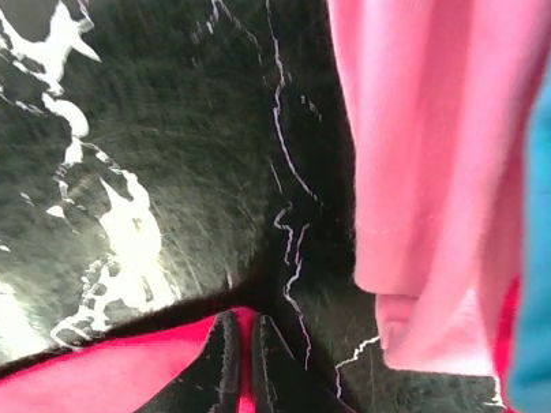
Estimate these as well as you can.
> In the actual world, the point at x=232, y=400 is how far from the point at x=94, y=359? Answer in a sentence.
The actual distance between the point at x=232, y=400 and the point at x=94, y=359 is close to 9.2 centimetres.
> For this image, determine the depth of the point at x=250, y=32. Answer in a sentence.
The z-distance from the camera to the point at x=250, y=32 is 13.6 centimetres.
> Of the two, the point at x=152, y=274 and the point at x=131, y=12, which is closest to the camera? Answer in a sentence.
Looking at the point at x=152, y=274 and the point at x=131, y=12, what sits nearer the lens is the point at x=131, y=12.
